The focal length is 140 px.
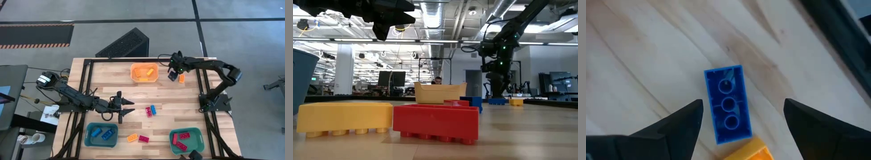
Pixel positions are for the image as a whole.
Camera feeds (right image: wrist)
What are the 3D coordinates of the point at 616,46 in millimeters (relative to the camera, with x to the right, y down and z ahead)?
(-102, -31, 128)

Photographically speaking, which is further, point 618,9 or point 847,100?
point 847,100

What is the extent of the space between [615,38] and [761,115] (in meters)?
0.156

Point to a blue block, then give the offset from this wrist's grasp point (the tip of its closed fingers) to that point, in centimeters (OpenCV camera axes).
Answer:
(728, 104), offset (-1.2, 0.2, 1.3)

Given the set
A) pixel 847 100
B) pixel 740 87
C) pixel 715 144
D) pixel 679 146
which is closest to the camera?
pixel 679 146

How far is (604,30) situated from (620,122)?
8.3 centimetres

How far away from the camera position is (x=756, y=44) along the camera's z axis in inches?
5.81

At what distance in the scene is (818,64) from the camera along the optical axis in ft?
0.523

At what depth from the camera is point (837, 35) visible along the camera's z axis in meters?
0.151

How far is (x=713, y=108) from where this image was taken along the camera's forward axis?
0.119 meters

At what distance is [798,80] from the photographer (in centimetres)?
15.6

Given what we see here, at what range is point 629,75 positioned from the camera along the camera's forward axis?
0.427 feet

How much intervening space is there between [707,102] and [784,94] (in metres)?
0.082

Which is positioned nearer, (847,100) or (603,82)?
(603,82)

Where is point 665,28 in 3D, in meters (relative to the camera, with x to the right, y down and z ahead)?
(-0.060, -0.048, 0.133)

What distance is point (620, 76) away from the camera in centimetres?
12.9

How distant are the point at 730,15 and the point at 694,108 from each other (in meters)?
0.101

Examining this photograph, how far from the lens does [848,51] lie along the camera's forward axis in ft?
0.503
